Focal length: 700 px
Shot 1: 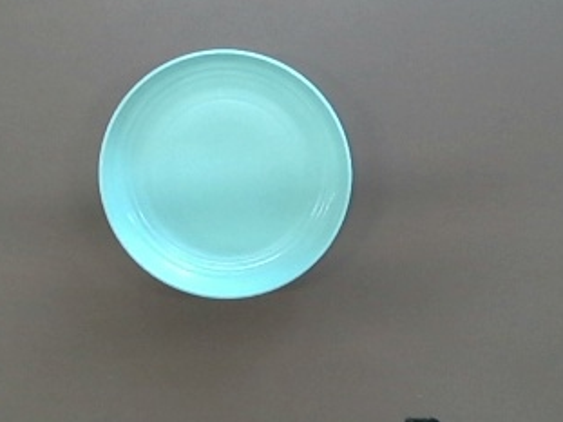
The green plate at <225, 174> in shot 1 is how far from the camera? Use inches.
~22.4 inches
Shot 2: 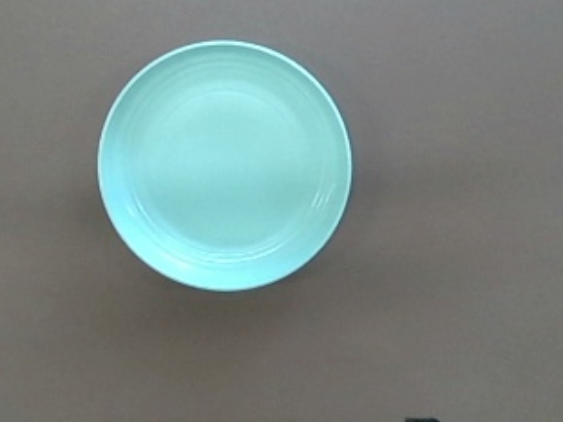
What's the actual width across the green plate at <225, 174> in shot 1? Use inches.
~7.8 inches
